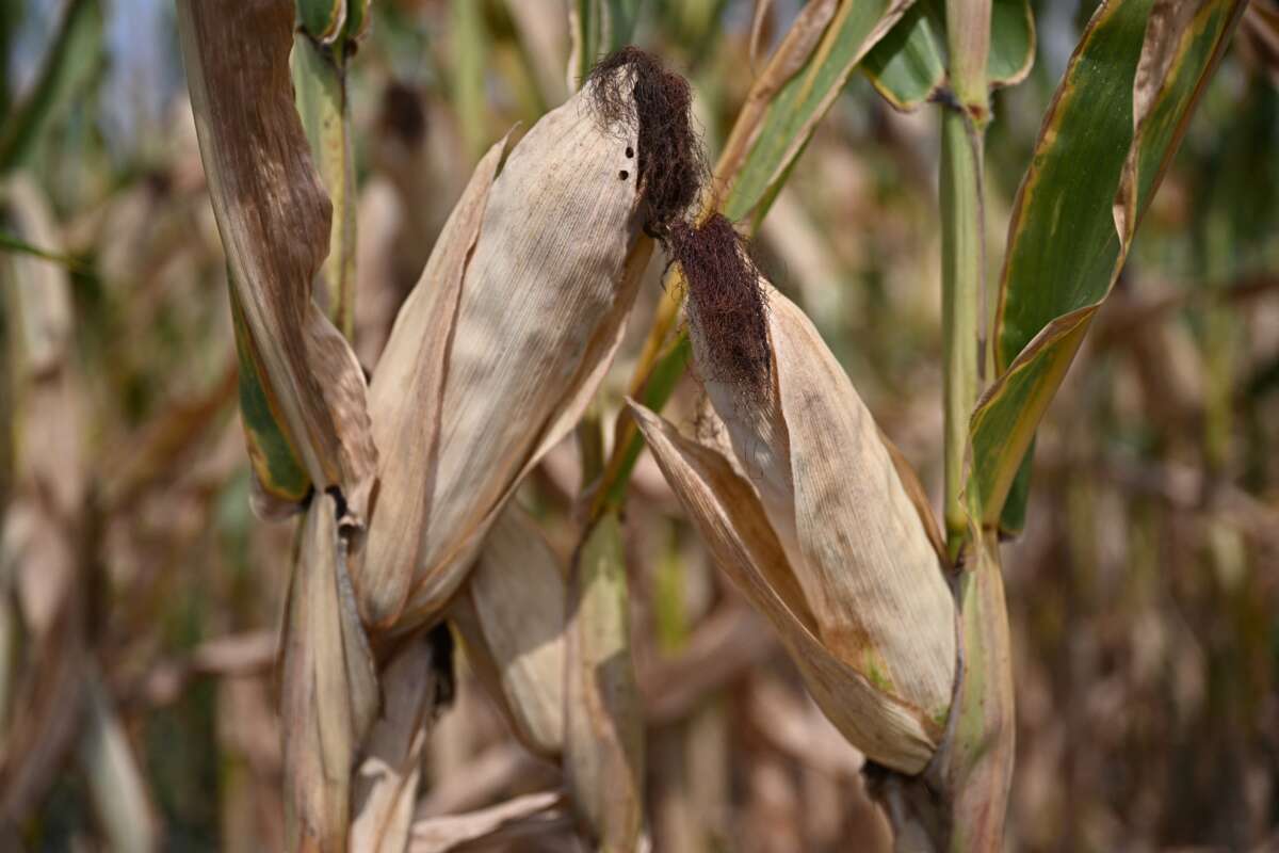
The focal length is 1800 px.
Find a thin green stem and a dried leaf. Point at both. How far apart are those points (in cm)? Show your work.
Thin green stem: pixel (959, 302), depth ≈ 68.1 cm
Dried leaf: pixel (787, 600), depth ≈ 67.5 cm
Gap across the image ≈ 13.0 cm
Depth gap = 68.1 - 67.5 = 0.6 cm
Total distance = √(gap across the image² + depth gap²) = √(13.0² + 0.6²) = 13.0 cm
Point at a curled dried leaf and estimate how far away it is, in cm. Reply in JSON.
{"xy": [519, 629], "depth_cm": 72.2}
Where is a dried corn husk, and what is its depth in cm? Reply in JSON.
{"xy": [498, 347], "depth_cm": 65.9}
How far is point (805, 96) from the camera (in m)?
0.73
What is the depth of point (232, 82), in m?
0.62
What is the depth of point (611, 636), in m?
0.72
